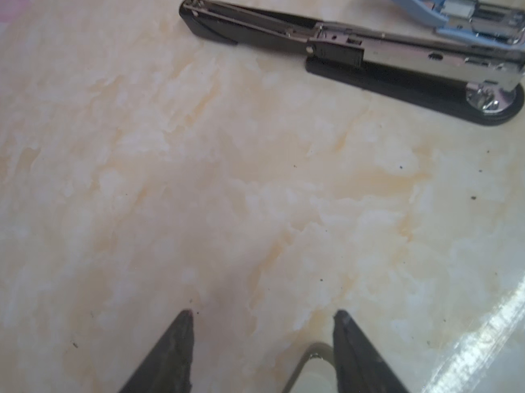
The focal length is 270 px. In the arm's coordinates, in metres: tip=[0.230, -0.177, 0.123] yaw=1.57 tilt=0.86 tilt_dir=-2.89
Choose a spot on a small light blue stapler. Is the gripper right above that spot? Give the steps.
Small light blue stapler: pixel (466, 20)
Where the gripper would land: (301, 302)
Offset right in the image: about 0.133 m
Offset up in the image: about 0.175 m
Image right, in the arm's axes = (cos(yaw), sin(yaw)) = (cos(1.57), sin(1.57)) = (0.001, 1.000)
Image up, in the arm's axes = (-sin(yaw), cos(yaw)) = (-1.000, 0.001)
Move = offset right * image right + offset up * image up = 0.133 * (0.001, 1.000) + 0.175 * (-1.000, 0.001) = (-0.175, 0.133) m
New position = tip + move = (0.230, -0.177) + (-0.175, 0.133) = (0.055, -0.044) m
Length of the move = sqrt((-0.175)^2 + 0.133^2) = 0.220 m
Lined up (within 0.02 m)? 0.220 >= 0.02, so no
